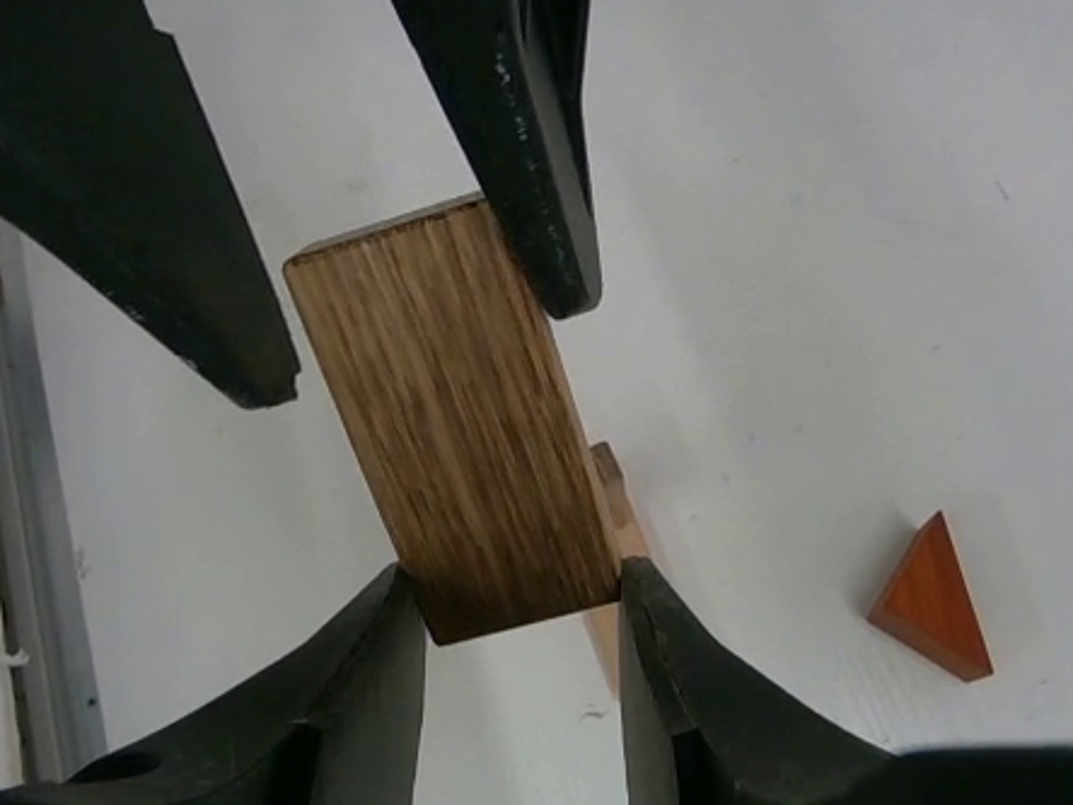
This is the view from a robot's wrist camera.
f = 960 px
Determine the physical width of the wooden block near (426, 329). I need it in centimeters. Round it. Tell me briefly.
Measured across, the wooden block near (426, 329) comes to 3 centimeters.
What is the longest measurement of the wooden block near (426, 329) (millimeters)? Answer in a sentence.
Measured end to end, the wooden block near (426, 329) is approximately 60 millimeters.
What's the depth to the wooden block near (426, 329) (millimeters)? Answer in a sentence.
In this image, the depth of the wooden block near (426, 329) is roughly 127 millimeters.
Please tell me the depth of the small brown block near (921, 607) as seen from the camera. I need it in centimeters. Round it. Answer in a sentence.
From the lens, the small brown block near (921, 607) is about 33 centimeters away.
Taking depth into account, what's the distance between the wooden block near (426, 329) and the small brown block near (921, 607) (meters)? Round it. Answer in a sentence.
Taking depth into account, the wooden block near (426, 329) and the small brown block near (921, 607) are 0.25 meters apart.
